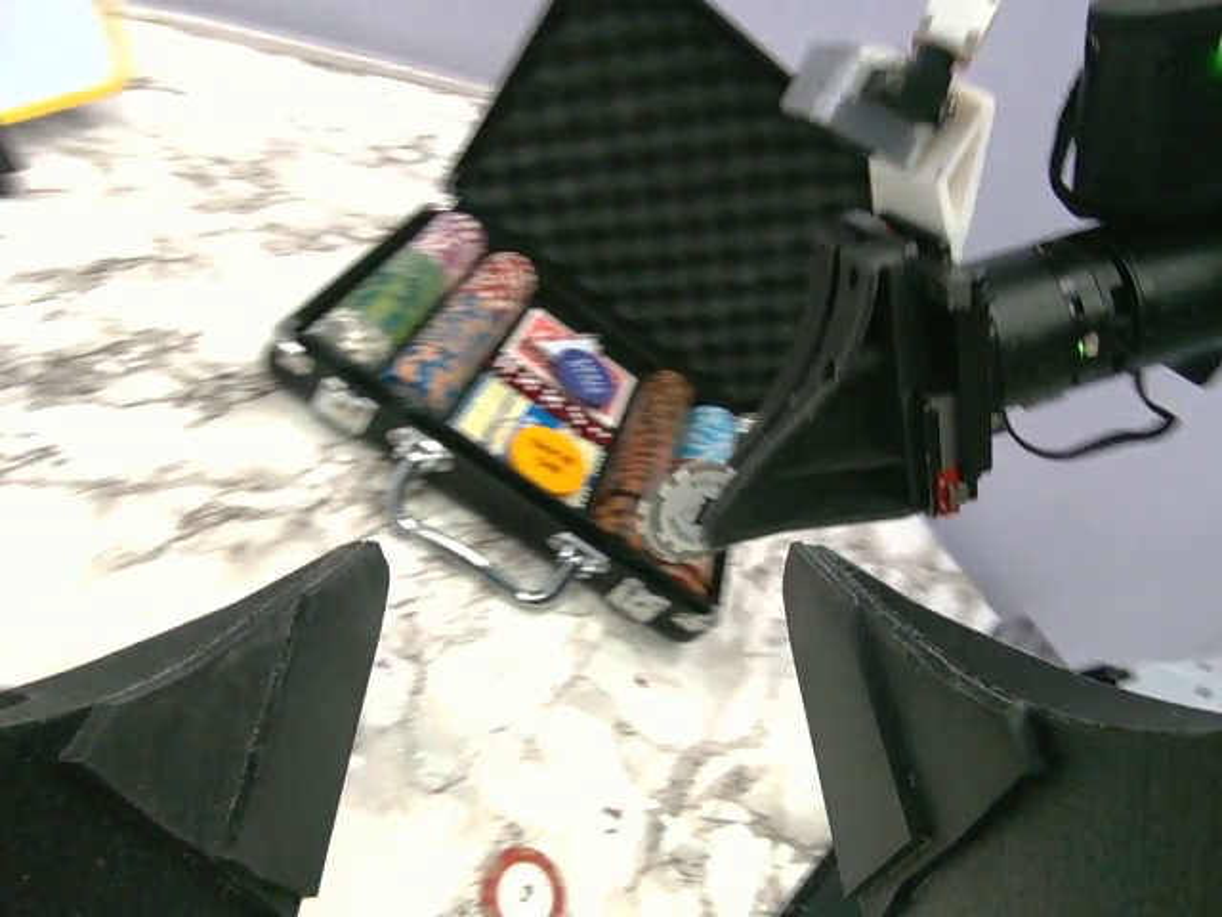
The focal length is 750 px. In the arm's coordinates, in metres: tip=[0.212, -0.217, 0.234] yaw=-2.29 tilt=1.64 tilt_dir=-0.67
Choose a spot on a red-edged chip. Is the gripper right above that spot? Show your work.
Red-edged chip: at (524, 887)
Going straight down, the gripper lands at: (280, 864)
Error right in the image ~ 0.103 m
Error up in the image ~ 0.008 m (as if seen from straight overhead; perspective puts the point's pixel below the landing spot)
Image right, in the arm's axes = (cos(yaw), sin(yaw)) = (cos(-2.29), sin(-2.29)) = (-0.659, -0.752)
Image up, in the arm's axes = (-sin(yaw), cos(yaw)) = (0.752, -0.659)
Move = error right * image right + error up * image up = 0.103 * (-0.659, -0.752) + 0.008 * (0.752, -0.659) = (-0.062, -0.083) m
Target = tip + move = (0.212, -0.217) + (-0.062, -0.083) = (0.150, -0.300) m
Length of the move = sqrt((-0.062)**2 + (-0.083)**2) = 0.104 m
Lined up (within 0.02 m)? 0.104 >= 0.02, so no
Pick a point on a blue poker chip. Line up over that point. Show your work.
Blue poker chip: at (583, 377)
Going straight down, the gripper lands at: (280, 864)
Error right in the image ~ 0.096 m
Error up in the image ~ 0.313 m
Image right, in the arm's axes = (cos(yaw), sin(yaw)) = (cos(-2.29), sin(-2.29)) = (-0.659, -0.752)
Image up, in the arm's axes = (-sin(yaw), cos(yaw)) = (0.752, -0.659)
Move = error right * image right + error up * image up = 0.096 * (-0.659, -0.752) + 0.313 * (0.752, -0.659) = (0.172, -0.278) m
Target = tip + move = (0.212, -0.217) + (0.172, -0.278) = (0.384, -0.495) m
Length of the move = sqrt(0.172**2 + (-0.278)**2) = 0.327 m
Lined up already (within 0.02 m)? 0.327 >= 0.02, so no
